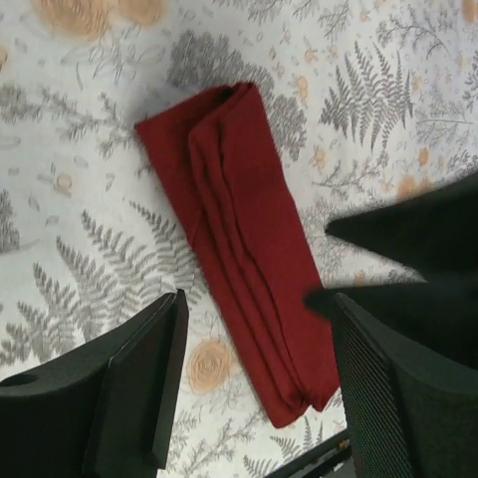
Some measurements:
Looking at the gripper, is the cloth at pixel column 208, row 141 off to its left or its right? Left.
How far ahead of the fingertips, along the approach axis, is the cloth? 13.4 centimeters.
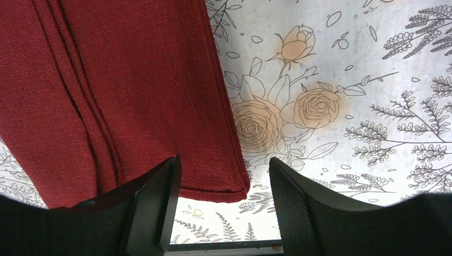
Looking at the gripper, is the cloth at pixel column 115, row 102 off to its left or its right? Left.
How far ahead of the fingertips, along the approach axis, is the cloth at pixel column 115, row 102? 2.5 centimeters.
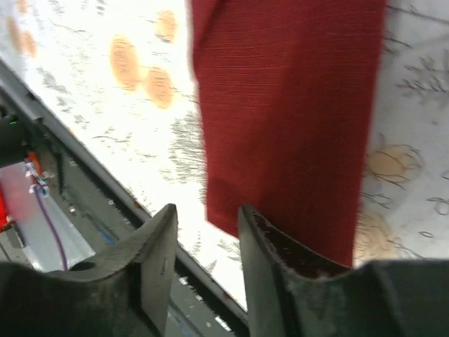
Looking at the gripper, is the cloth at pixel column 285, row 73 off to its left or its right? Right.
How far ahead of the fingertips, along the approach axis, is the cloth at pixel column 285, row 73? 3.8 centimeters.
